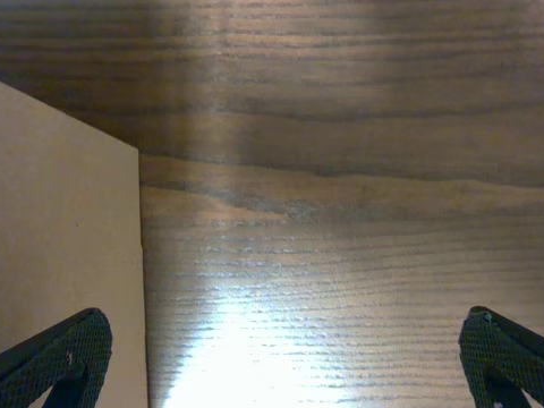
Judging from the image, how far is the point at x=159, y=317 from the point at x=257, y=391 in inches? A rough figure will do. 2 inches.
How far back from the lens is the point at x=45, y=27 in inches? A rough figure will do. 7 inches.
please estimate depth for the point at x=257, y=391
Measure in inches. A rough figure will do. 7 inches.
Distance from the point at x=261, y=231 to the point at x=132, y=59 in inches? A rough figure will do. 4 inches.
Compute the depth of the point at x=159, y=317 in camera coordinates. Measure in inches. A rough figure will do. 7 inches.
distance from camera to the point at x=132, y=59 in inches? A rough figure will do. 7 inches.
